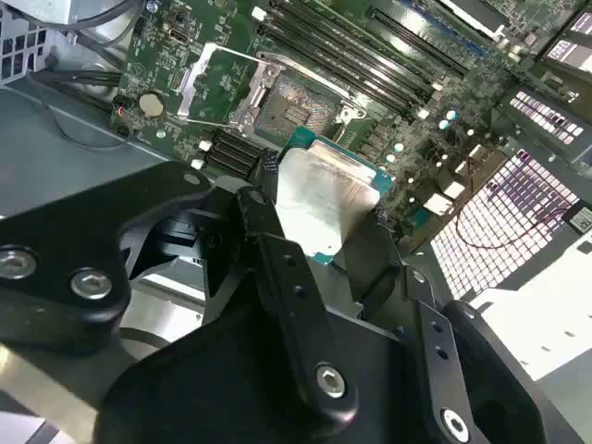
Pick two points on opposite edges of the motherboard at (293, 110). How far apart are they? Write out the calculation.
True size ≈ 31.3 cm
Edges: (115, 110), (491, 110)
Apparent size = 491 - 115 = 376 px
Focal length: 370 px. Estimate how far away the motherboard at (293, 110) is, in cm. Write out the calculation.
Depth = focal length · true size / apparent size = 370 · 31.3 / 376 = 30.8 cm
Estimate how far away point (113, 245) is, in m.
0.069
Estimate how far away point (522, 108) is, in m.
0.278
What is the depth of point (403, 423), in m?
0.069
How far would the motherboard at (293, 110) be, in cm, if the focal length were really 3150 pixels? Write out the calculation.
Depth = focal length · true size / apparent size = 3150 · 31.3 / 376 = 262.2 cm
